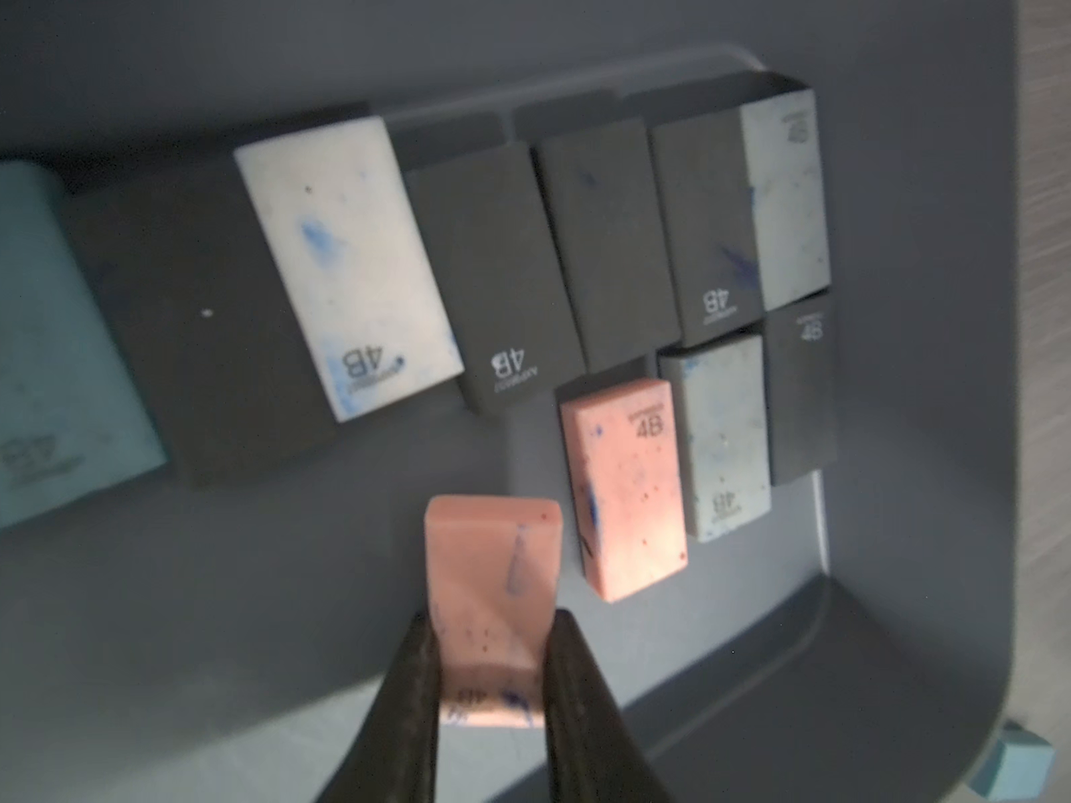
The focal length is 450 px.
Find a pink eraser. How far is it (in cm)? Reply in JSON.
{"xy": [492, 539], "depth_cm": 8.1}
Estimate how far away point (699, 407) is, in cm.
10.5
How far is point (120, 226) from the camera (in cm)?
6.4
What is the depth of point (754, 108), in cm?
9.8
